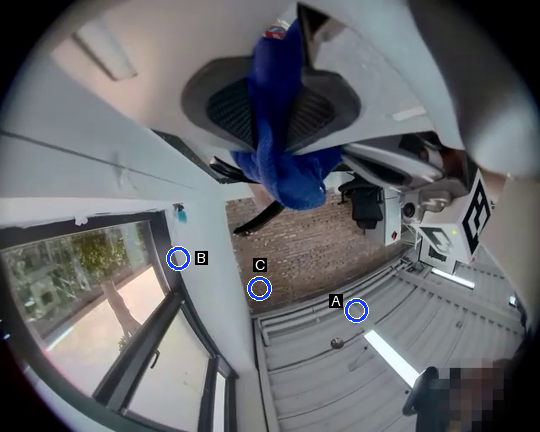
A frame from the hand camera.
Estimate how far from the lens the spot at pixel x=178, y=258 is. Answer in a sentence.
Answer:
Looking through the camera, the spot at pixel x=178, y=258 is about 0.79m away.
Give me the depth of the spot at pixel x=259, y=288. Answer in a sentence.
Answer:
Relative to the camera, the spot at pixel x=259, y=288 sits at a depth of 2.10m.
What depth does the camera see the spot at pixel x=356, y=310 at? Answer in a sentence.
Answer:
The photo places the spot at pixel x=356, y=310 at a depth of 1.84m.
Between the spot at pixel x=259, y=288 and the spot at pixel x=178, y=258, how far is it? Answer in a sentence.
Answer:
The vector from the spot at pixel x=178, y=258 to the spot at pixel x=259, y=288 has a length of 1.71m.
